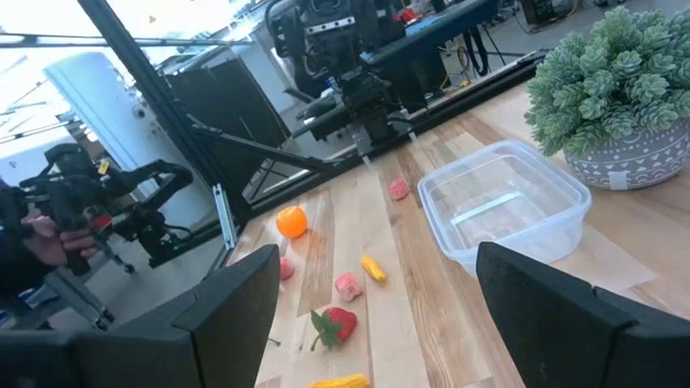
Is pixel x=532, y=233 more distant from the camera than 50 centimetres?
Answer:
No.
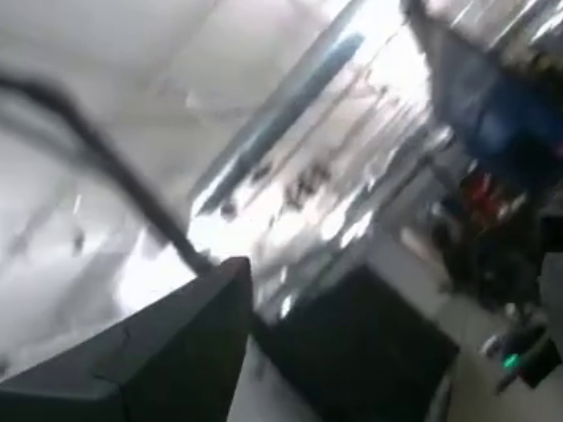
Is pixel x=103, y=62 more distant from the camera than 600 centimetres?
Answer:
No.
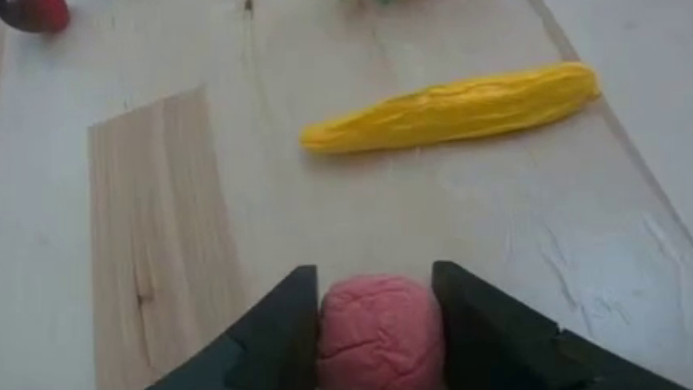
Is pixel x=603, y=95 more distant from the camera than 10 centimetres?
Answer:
Yes.
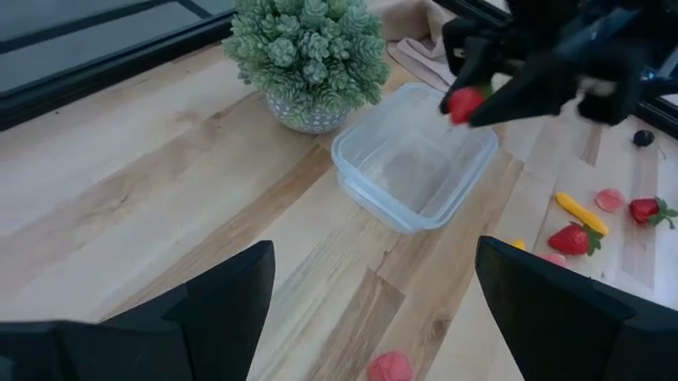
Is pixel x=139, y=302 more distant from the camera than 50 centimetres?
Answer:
No.
